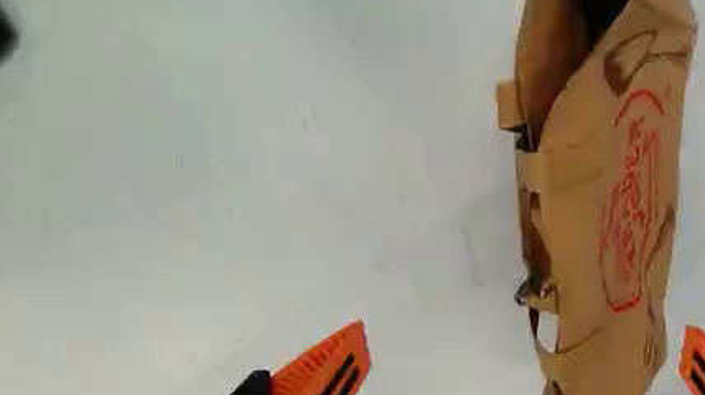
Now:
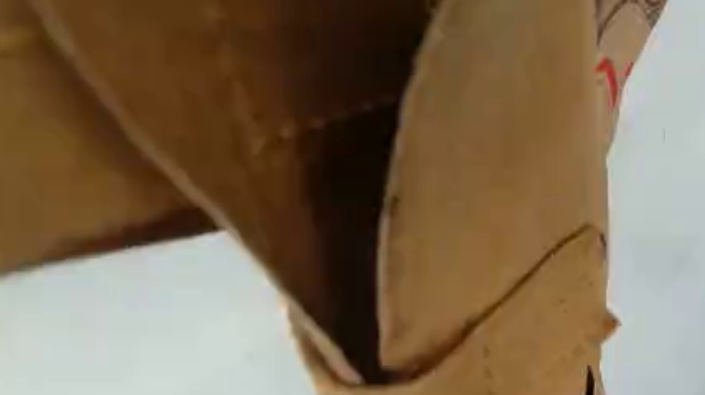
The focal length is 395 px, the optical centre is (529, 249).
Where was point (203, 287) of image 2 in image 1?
[144, 302]
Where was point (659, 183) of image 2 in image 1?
hidden
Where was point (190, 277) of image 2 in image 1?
[128, 291]
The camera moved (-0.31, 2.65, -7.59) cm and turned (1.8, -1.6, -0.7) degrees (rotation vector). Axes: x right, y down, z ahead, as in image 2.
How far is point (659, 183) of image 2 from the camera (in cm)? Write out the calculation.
Same point in image 1: hidden, so can't triangulate
Depth by eye: about 57.5 cm
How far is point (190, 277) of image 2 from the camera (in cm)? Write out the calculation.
Same point in image 1: (128, 291)
Lens distortion: too large to triangulate
Depth by eye: about 66.5 cm
